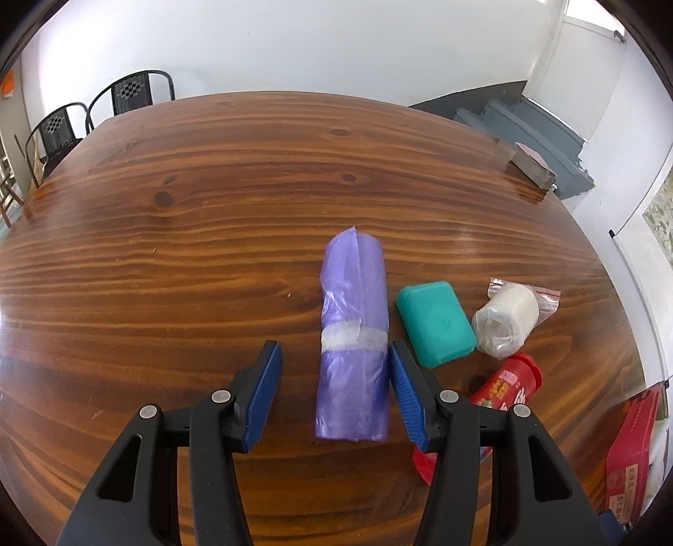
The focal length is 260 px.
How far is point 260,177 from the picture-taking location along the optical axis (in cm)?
21.0

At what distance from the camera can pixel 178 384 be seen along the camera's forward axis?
0.357ft

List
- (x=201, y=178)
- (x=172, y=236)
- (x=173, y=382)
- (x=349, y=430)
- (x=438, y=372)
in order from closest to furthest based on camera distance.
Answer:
1. (x=349, y=430)
2. (x=173, y=382)
3. (x=438, y=372)
4. (x=172, y=236)
5. (x=201, y=178)

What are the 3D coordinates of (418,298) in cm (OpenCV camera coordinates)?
(4.9, 1.0, 14.2)

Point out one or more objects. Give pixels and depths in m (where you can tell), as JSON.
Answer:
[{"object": "teal case", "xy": [435, 323], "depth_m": 0.133}, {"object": "clear bag", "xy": [506, 321]}, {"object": "red tube", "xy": [506, 387], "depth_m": 0.104}, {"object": "wooden table", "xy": [168, 252], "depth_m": 0.152}]

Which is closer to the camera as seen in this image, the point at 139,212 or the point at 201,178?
the point at 139,212

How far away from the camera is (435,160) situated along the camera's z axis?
29.0 centimetres

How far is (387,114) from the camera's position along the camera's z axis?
0.372m

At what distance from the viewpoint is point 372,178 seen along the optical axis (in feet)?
0.767

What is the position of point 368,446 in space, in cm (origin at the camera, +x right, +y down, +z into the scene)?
(1.8, 8.2, 10.8)

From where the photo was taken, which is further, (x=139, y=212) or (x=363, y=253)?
(x=139, y=212)

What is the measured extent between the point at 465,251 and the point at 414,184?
0.301 feet

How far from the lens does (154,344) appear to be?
0.117 meters

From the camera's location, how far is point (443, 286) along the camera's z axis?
0.149 m

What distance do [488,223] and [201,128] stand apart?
1.192ft

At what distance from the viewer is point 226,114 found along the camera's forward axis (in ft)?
0.969

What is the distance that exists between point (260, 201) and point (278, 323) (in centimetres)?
10.4

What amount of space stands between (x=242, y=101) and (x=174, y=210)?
28.9 cm
